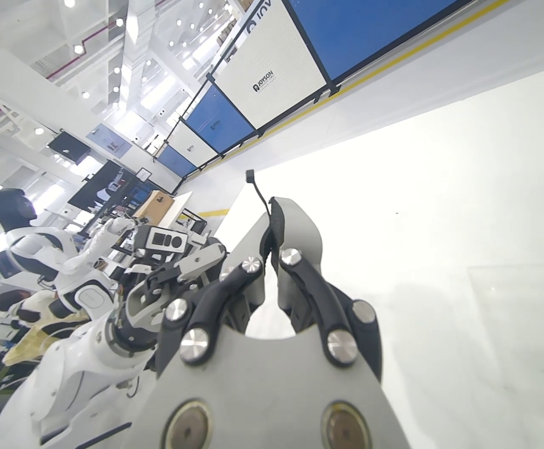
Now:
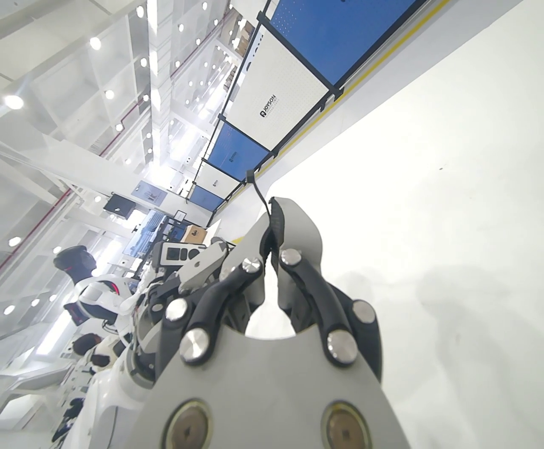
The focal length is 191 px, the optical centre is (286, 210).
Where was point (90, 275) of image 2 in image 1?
[27, 225]
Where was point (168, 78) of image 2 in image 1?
[153, 7]
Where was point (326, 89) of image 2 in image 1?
[324, 82]
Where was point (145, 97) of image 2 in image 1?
[119, 21]
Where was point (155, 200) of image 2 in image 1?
[116, 150]
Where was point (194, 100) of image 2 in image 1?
[179, 43]
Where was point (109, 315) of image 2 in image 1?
[48, 272]
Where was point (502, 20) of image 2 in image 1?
[477, 102]
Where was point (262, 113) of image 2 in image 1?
[256, 87]
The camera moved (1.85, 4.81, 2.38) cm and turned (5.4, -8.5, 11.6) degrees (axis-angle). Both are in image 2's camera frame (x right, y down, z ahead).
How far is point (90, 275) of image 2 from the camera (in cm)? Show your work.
In image 1: (27, 225)
Lens distortion: too large to triangulate
Estimated depth ≈ 119.5 cm
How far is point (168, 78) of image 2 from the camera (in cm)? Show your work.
In image 1: (153, 7)
Lens distortion: small
With the camera's turn undone = (153, 7) rotated by (-5.4, 8.5, -11.6) degrees = (170, 80)
Shift in x = 170 − 168 = 2 px, too small to triangulate
Estimated depth ≈ 447.3 cm
